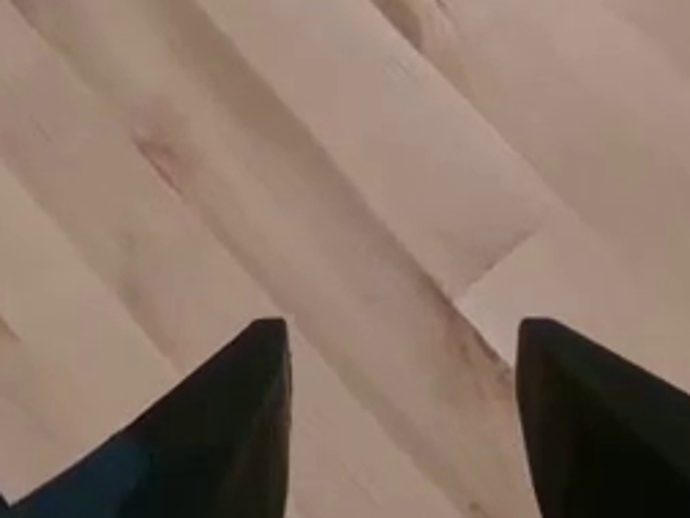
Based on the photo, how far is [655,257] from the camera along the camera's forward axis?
0.245 m

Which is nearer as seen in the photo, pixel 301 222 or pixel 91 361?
pixel 301 222

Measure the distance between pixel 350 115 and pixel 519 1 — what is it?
6.1 cm

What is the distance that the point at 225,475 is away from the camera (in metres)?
0.067

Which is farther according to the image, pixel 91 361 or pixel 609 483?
pixel 91 361

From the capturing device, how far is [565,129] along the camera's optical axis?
0.248m

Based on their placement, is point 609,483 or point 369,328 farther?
point 369,328

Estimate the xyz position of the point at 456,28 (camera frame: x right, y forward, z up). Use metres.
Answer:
(0.032, 0.253, 0.067)

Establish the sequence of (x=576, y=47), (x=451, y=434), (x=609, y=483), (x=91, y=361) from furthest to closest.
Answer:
(x=91, y=361) > (x=451, y=434) > (x=576, y=47) > (x=609, y=483)

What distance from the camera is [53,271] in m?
0.322

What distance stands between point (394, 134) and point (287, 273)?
5.8cm

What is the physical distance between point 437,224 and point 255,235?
0.203 feet

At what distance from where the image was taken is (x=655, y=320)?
248 mm

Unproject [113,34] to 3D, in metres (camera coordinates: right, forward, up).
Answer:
(-0.079, 0.295, 0.077)

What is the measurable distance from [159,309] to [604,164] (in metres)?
0.157

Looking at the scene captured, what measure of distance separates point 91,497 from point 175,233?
0.793 ft

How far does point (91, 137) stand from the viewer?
30.6cm

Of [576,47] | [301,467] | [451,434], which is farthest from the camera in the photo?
[301,467]

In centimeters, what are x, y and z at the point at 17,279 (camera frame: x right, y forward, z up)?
(-12.3, 32.9, -0.7)

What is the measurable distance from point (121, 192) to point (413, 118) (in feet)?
0.357

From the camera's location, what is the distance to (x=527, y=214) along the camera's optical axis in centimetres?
25.6

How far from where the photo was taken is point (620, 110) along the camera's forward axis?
0.241 meters

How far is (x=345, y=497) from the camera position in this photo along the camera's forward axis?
0.967 ft
